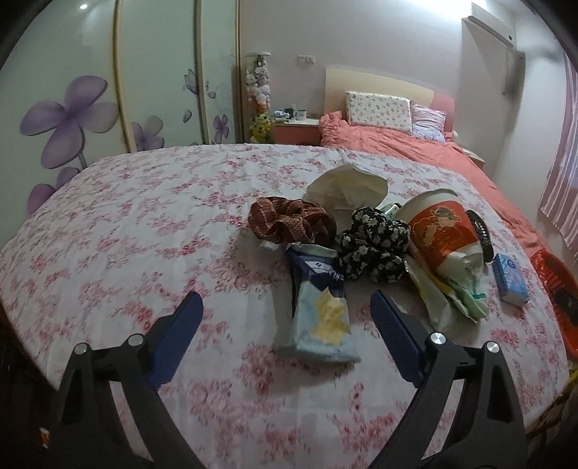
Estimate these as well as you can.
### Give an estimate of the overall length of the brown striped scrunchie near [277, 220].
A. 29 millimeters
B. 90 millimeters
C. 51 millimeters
B

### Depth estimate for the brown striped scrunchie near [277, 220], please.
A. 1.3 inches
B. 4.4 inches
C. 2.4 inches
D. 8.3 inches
D

